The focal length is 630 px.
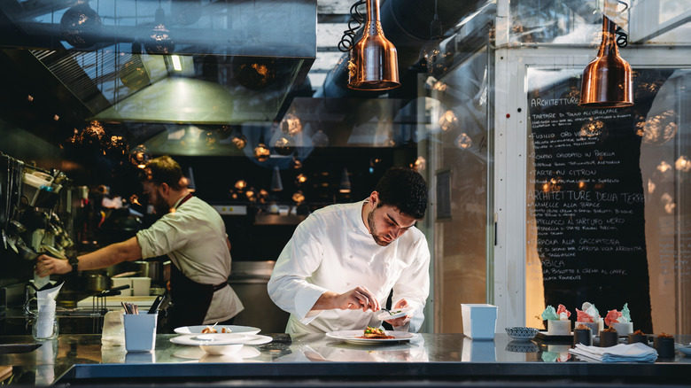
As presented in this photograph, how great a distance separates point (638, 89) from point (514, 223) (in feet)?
3.90

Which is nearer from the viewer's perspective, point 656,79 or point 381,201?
point 381,201

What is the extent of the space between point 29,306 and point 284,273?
2.02 m

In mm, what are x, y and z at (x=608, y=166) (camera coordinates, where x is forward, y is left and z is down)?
(4020, -1679, -173)

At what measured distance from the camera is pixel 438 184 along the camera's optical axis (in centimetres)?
502

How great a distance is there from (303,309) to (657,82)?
114 inches

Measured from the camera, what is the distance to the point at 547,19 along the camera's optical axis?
401 cm

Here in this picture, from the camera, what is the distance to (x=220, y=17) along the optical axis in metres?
3.52

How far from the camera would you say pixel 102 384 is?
6.20ft

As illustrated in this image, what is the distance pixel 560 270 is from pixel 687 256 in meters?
0.85

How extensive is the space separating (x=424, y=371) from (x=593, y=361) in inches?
21.5

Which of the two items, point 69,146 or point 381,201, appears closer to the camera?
point 381,201

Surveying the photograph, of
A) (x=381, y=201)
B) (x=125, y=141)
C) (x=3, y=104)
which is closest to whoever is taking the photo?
(x=381, y=201)

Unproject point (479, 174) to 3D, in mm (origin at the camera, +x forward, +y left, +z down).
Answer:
(4230, -903, -134)

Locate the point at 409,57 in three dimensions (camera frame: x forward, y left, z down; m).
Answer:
(4.48, -0.46, -0.98)

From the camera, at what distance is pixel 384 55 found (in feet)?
7.33

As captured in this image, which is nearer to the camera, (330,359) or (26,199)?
(330,359)

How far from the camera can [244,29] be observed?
11.4 feet

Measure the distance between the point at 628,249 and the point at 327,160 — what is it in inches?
99.4

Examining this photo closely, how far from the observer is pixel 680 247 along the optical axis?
13.3ft

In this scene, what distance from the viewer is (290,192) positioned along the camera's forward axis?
5.48 metres

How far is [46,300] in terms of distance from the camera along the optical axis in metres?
2.39

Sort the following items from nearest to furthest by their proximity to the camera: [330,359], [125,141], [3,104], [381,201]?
[330,359] → [381,201] → [3,104] → [125,141]
